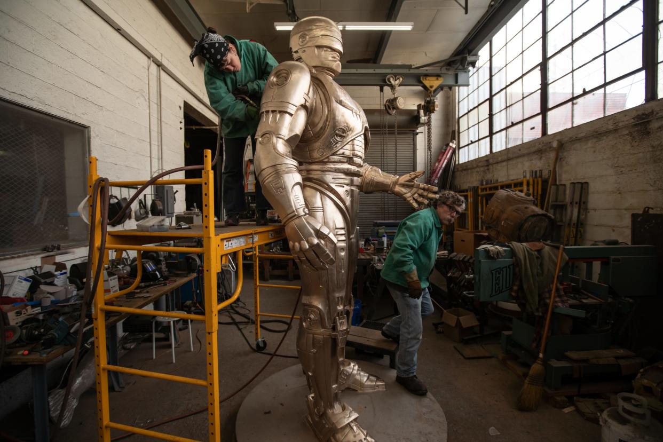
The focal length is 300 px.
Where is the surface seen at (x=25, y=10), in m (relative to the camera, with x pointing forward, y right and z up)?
(2.26, -2.27, 1.56)

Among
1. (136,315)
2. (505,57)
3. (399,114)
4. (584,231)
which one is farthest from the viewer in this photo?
(399,114)

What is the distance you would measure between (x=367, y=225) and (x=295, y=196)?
7.04 metres

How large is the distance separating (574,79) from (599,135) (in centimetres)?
119

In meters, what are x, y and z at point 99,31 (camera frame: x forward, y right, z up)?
(3.02, -2.30, 1.88)

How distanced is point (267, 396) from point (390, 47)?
697 centimetres

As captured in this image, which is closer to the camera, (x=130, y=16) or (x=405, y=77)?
(x=130, y=16)

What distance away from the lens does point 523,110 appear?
560cm

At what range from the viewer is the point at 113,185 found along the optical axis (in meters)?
1.46

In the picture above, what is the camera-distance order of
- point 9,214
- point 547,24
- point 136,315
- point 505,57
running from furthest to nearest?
1. point 505,57
2. point 547,24
3. point 136,315
4. point 9,214

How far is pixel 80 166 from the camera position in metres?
2.85

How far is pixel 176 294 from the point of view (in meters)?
3.85

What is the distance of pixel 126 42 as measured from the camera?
345cm

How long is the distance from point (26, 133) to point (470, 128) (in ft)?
26.4

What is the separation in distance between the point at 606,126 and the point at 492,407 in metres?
3.56

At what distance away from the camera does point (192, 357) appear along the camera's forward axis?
121 inches

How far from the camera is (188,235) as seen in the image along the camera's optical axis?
4.52 feet

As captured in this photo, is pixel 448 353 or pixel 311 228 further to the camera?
pixel 448 353

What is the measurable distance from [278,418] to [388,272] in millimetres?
1270

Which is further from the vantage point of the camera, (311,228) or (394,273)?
(394,273)

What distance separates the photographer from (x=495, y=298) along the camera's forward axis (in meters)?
2.48

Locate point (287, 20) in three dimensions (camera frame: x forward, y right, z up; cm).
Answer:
(561, -80, 370)

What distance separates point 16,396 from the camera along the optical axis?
2.02m
